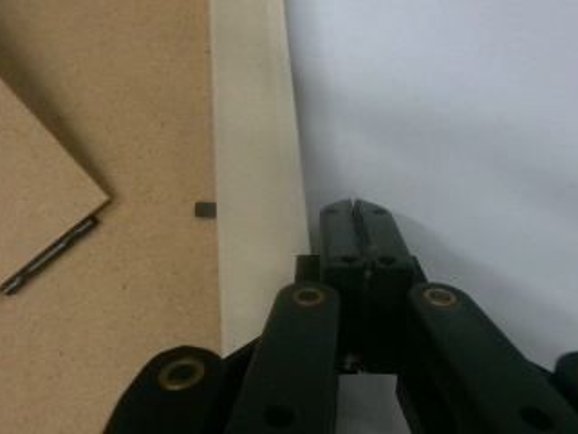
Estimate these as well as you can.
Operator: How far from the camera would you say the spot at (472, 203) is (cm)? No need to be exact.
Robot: Around 12 centimeters.
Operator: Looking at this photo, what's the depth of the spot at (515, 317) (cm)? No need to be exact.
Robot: Somewhere near 10 centimeters.
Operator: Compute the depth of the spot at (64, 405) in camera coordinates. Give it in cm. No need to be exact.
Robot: Close to 10 centimeters.
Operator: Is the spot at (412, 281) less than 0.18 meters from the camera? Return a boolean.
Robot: true
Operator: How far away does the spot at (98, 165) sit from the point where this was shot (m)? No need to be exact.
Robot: It's 0.14 meters away.
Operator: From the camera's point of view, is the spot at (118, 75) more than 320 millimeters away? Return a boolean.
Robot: false
